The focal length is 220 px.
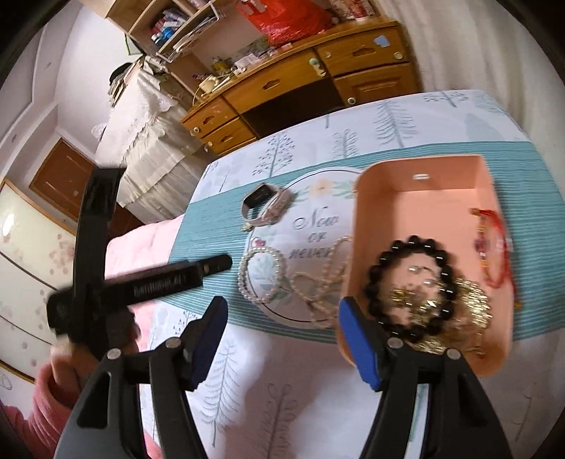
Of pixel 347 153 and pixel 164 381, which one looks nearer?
pixel 164 381

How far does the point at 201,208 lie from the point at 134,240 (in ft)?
3.020

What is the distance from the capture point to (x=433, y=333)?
0.123 m

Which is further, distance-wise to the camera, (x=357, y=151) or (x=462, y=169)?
(x=357, y=151)

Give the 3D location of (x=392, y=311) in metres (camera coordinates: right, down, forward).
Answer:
(0.092, 0.058, 0.161)

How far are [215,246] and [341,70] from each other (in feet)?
2.653

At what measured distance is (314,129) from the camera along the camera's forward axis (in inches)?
13.47

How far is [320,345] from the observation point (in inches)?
7.24

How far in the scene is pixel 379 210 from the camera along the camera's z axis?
203 mm

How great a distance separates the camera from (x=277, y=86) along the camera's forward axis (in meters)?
0.755

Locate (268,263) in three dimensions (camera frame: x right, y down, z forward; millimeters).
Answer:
(-18, 24, 264)

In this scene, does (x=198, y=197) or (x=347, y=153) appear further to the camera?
(x=198, y=197)

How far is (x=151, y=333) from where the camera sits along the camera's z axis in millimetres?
346

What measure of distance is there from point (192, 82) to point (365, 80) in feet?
3.459

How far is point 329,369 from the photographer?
168mm

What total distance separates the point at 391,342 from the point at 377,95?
950mm

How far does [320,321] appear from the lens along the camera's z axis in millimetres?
196

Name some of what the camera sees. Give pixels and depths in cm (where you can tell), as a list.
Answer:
- red bracelet (494, 254)
- looped pearl strand (328, 278)
- pink sleeve (46, 381)
- pink watch (272, 208): 28.1 cm
- peach box (420, 197): 18.8 cm
- black bead bracelet (374, 278)
